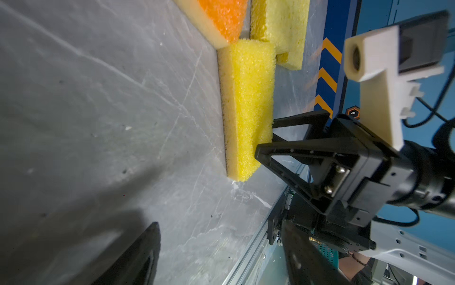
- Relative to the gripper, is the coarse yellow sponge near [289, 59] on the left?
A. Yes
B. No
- B.
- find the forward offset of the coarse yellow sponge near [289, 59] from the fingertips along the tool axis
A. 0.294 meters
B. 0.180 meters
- B.
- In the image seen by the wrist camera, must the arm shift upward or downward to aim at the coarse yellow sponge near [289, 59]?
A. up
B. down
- A.
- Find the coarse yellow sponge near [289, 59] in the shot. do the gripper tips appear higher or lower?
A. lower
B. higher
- A.
